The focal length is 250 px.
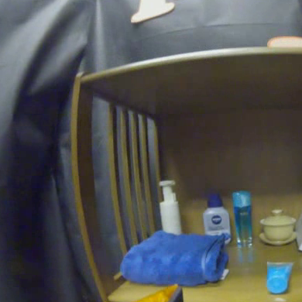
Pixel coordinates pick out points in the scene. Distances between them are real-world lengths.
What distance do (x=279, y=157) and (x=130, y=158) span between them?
0.362 metres

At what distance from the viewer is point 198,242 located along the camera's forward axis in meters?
0.406

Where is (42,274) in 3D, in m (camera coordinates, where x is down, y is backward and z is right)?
(0.403, -0.675, -0.391)

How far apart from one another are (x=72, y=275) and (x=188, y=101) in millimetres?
678

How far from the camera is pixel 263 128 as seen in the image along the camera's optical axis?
0.591 metres

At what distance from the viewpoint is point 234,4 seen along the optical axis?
0.750 meters

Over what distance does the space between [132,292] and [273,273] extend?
0.227 metres

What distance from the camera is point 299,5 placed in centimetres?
66.5

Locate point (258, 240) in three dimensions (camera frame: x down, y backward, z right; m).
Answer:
(0.239, -0.515, 0.241)

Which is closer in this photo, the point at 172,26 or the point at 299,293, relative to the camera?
the point at 299,293

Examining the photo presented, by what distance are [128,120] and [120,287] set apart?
1.164 feet

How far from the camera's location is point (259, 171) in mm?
585

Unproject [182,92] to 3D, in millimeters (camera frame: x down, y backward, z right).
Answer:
(-126, -467, 52)

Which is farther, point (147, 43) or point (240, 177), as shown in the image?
point (147, 43)

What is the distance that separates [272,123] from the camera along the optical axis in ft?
1.918

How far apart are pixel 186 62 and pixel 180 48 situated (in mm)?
506

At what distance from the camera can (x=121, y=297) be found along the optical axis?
13.19 inches

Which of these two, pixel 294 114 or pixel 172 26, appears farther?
pixel 172 26

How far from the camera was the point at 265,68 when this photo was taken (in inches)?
13.26

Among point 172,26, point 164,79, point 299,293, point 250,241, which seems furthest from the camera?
point 172,26

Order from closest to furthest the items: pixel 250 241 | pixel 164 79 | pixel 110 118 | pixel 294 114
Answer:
pixel 164 79 → pixel 110 118 → pixel 250 241 → pixel 294 114

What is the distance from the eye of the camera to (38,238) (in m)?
0.703

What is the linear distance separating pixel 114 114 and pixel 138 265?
300 mm
